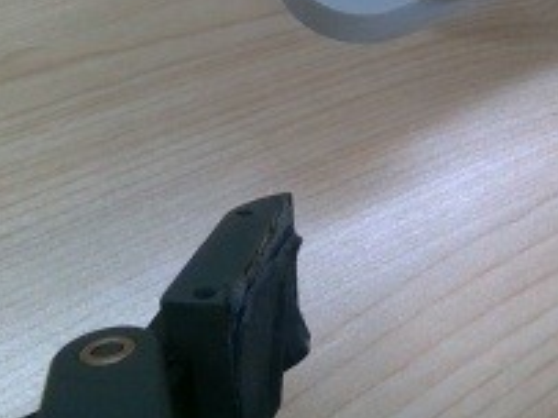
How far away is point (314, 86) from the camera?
172 millimetres

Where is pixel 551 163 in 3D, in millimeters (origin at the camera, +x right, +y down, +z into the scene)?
(81, -14, 167)

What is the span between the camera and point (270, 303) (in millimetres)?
88

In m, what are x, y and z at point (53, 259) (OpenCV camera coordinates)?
(-0.051, 0.012, 0.151)

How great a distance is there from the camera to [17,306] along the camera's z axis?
146 millimetres

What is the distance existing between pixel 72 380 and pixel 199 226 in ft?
0.285

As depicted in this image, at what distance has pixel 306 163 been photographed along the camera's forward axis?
6.42 inches

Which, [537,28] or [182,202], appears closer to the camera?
[182,202]

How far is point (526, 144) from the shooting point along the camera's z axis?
0.554ft

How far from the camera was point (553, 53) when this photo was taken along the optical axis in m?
0.182

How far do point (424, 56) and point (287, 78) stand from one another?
0.140 feet

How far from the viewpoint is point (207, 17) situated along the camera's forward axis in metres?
0.179

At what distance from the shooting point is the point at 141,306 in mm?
147

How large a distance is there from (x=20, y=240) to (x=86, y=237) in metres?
0.014

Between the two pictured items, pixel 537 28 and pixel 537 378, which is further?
pixel 537 28

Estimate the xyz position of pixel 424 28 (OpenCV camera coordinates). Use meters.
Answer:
(0.045, -0.056, 0.182)

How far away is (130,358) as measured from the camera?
0.072m

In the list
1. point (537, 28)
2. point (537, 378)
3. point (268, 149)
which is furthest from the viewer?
point (537, 28)

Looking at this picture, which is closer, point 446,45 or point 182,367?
point 182,367

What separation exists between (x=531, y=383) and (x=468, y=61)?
98 mm

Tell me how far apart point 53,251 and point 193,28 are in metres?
0.072

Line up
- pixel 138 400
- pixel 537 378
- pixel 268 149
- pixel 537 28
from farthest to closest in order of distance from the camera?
pixel 537 28 → pixel 268 149 → pixel 537 378 → pixel 138 400

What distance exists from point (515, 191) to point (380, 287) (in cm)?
5.0
